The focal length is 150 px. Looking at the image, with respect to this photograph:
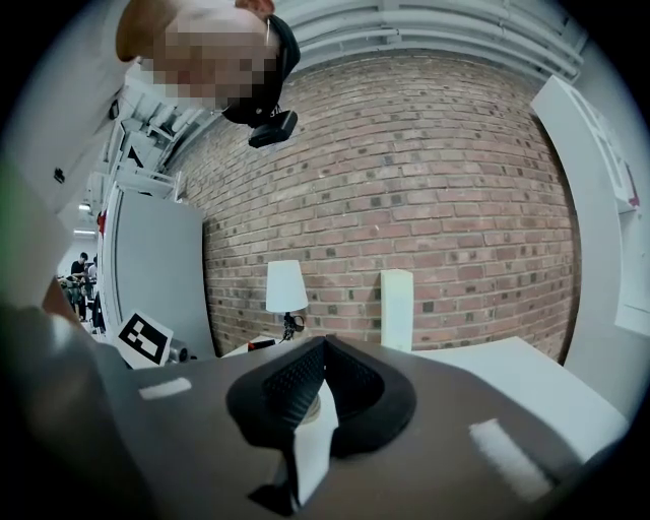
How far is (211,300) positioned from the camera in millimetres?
864

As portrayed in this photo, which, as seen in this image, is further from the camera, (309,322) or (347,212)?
(309,322)

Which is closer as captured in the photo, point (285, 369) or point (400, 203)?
point (285, 369)

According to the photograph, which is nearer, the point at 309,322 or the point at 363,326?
the point at 363,326

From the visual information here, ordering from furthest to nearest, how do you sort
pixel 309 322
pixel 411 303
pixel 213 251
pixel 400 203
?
1. pixel 213 251
2. pixel 309 322
3. pixel 400 203
4. pixel 411 303

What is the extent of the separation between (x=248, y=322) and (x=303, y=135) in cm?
102.8

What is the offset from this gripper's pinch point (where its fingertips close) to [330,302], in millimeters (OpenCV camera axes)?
(26, 123, 503)

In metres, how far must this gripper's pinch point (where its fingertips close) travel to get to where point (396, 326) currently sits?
0.275

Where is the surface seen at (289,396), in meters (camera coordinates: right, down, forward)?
(-0.019, 0.073, 0.064)

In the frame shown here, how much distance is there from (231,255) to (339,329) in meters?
0.699

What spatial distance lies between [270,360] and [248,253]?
77.7 centimetres

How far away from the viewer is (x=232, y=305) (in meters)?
0.795

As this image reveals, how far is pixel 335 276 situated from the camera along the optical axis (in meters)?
0.603

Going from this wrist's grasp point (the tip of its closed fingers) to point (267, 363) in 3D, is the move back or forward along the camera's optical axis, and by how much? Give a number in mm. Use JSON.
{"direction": "back", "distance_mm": 40}

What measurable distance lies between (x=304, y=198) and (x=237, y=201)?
1.449 feet

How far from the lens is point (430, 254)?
1.616ft

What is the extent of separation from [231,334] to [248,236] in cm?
62.0

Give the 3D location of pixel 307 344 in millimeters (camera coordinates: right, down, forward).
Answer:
(-13, 59, 96)

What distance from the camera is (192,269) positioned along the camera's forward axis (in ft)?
2.388

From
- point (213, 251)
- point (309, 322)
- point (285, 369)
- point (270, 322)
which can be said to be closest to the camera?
point (285, 369)

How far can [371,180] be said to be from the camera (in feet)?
1.825

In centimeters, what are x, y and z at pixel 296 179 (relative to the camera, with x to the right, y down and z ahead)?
(-13.9, -37.0, 66.0)

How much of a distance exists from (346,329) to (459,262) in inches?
19.84

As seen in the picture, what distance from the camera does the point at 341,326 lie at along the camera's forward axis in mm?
594

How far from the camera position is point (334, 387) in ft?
0.287

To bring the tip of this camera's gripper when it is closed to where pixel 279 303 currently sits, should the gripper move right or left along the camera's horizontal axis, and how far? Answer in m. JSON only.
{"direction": "left", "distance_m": 0.146}

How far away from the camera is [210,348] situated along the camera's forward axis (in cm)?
75.8
